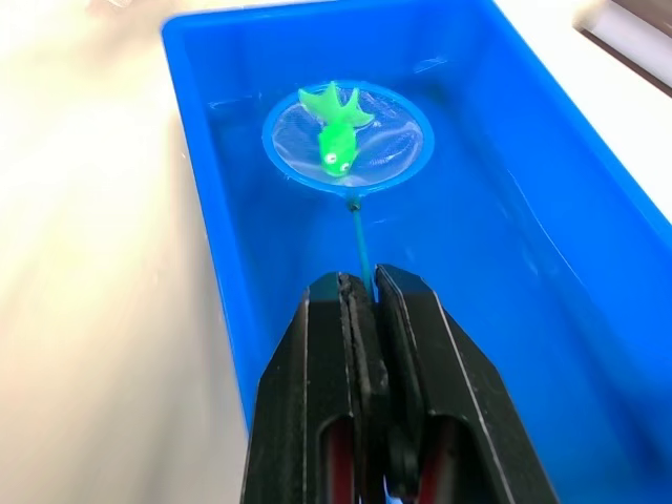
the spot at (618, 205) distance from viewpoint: 19 centimetres
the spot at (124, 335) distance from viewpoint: 20 centimetres
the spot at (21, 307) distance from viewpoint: 20 centimetres
